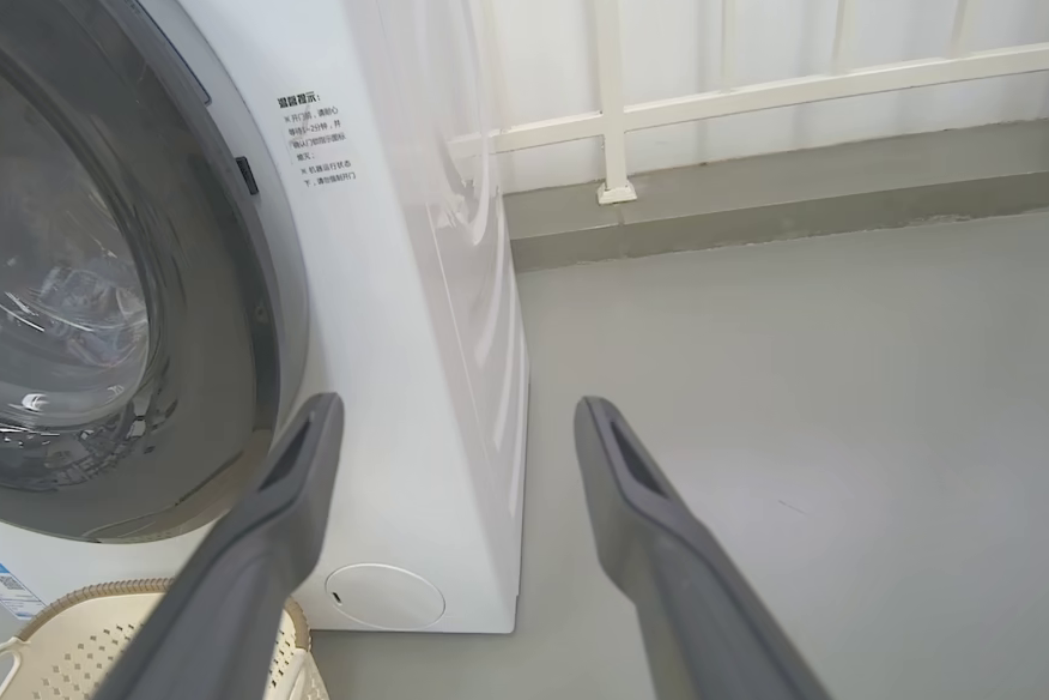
Operator: Does a 2 centimetres opening suffice to grasp the warning sticker at pixel [313, 116] across its width?
Robot: No.
Operator: In this picture, how far from the camera is the warning sticker at pixel [313, 116] in cm? No need to be exact. Leave out the unit.
Robot: 30
